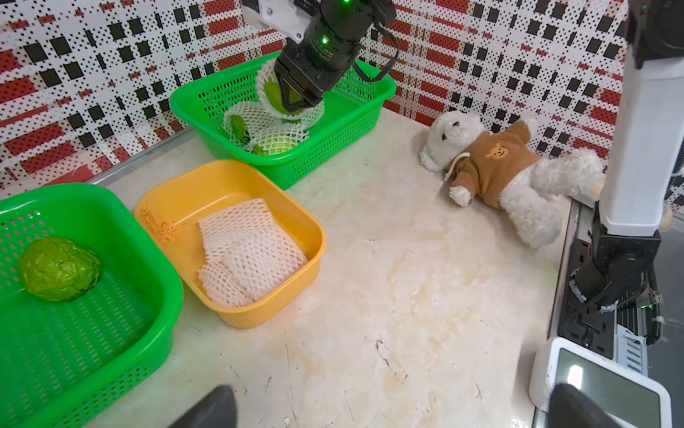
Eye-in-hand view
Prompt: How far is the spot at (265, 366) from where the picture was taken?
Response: 395mm.

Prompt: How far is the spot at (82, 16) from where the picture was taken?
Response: 538mm.

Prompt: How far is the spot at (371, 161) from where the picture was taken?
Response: 648mm.

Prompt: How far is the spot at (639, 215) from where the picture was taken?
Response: 309mm.

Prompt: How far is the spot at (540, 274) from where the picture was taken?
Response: 474mm.

